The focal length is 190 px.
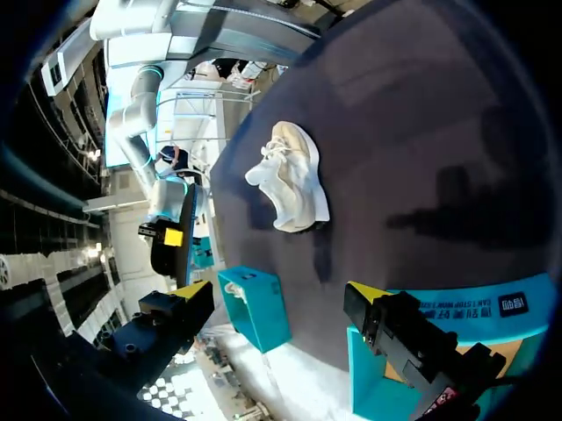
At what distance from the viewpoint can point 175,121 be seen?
3034mm

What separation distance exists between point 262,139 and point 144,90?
487mm

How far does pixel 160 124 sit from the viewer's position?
293.7cm

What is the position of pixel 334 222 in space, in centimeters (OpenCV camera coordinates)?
(12.4, 1.8, 41.0)

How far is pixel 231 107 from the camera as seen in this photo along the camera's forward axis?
103.65 inches

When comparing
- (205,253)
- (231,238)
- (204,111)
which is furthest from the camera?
(204,111)

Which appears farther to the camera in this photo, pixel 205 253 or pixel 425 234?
pixel 205 253

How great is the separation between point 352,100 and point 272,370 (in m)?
4.471

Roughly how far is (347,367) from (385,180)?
0.539 meters

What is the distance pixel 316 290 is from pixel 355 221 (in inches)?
9.43

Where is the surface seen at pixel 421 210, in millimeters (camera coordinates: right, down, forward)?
(237, -6, 243)

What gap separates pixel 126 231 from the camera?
5.296 metres

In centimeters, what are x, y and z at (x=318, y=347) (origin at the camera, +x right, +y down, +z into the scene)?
(13.1, 45.0, 50.0)

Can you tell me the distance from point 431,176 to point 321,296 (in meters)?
0.402

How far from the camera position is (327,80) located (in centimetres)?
35.0

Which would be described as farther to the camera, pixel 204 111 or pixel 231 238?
pixel 204 111

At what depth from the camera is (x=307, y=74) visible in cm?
39.3

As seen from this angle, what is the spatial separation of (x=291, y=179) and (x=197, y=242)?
1.530 m

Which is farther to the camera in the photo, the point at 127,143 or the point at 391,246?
the point at 127,143

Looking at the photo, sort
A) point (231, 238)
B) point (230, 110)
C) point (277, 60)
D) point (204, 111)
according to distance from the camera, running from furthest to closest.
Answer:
1. point (204, 111)
2. point (230, 110)
3. point (231, 238)
4. point (277, 60)

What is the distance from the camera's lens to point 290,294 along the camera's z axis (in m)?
0.594

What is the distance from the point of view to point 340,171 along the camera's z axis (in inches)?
14.83

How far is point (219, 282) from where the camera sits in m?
0.849
